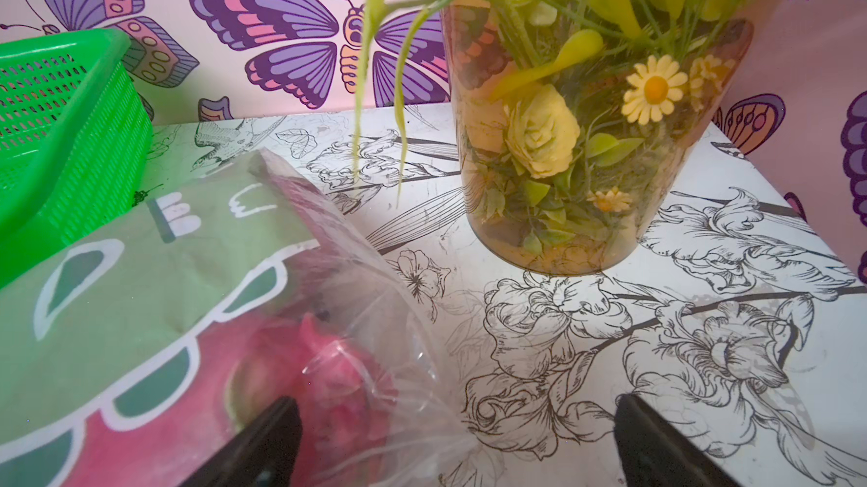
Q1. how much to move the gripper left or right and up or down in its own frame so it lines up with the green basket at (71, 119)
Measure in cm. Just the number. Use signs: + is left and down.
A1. 27.5, -4.9

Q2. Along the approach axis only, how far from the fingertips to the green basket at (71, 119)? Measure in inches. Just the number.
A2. 6.9

